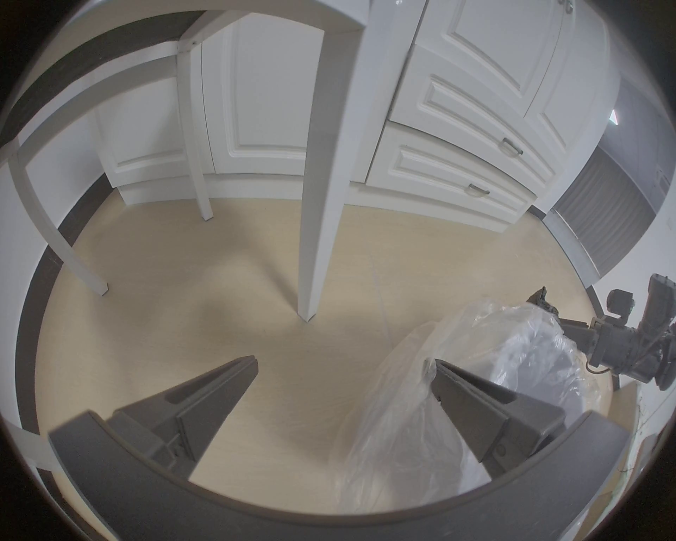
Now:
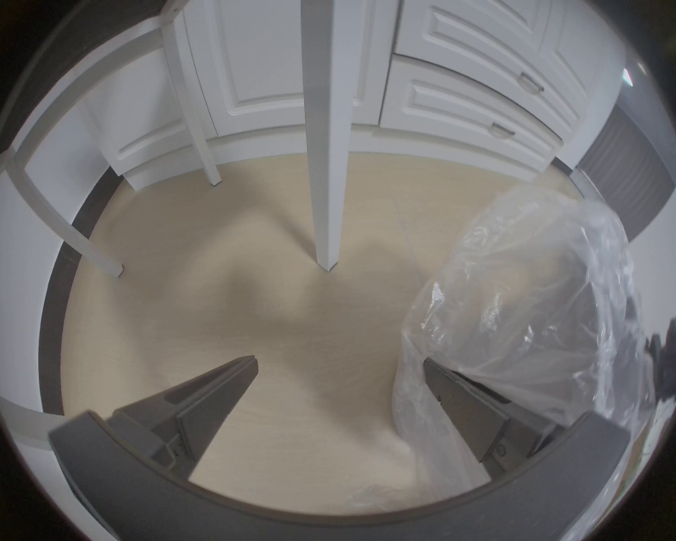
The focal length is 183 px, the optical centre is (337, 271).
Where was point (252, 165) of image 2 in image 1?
[245, 205]
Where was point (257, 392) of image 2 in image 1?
[237, 426]
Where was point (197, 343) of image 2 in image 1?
[181, 376]
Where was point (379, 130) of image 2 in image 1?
[364, 187]
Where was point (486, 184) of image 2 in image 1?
[458, 238]
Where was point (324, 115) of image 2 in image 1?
[316, 222]
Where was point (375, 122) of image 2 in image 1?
[362, 180]
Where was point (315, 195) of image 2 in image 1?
[302, 269]
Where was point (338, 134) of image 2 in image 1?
[326, 233]
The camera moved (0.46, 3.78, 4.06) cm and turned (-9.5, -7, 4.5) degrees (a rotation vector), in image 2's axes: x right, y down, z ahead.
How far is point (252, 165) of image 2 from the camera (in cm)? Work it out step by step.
Match in image 1: (245, 205)
Lens distortion: too large to triangulate
Estimated depth ≈ 41.4 cm
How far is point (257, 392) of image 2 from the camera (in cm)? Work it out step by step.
Match in image 1: (237, 426)
Lens distortion: too large to triangulate
Estimated depth ≈ 20.7 cm
